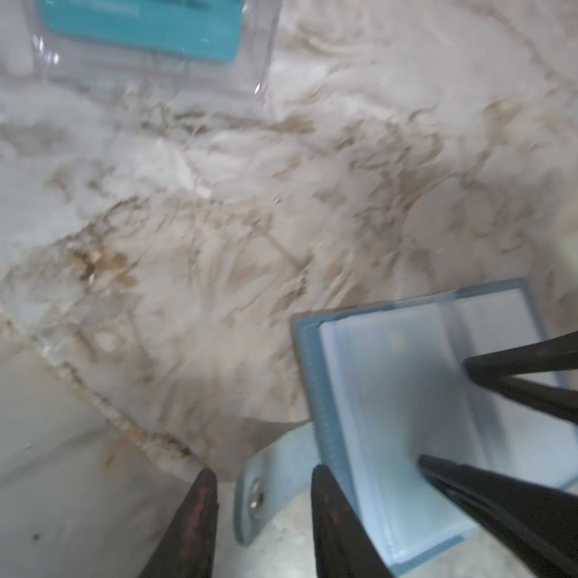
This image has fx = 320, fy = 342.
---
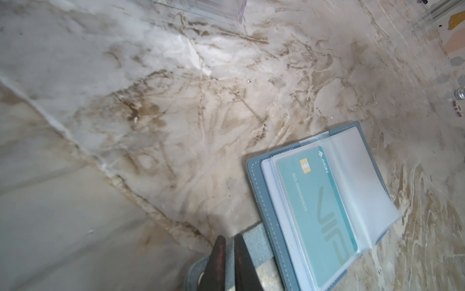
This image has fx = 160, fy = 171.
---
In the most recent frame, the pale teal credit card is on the right.
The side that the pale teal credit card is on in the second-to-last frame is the left.
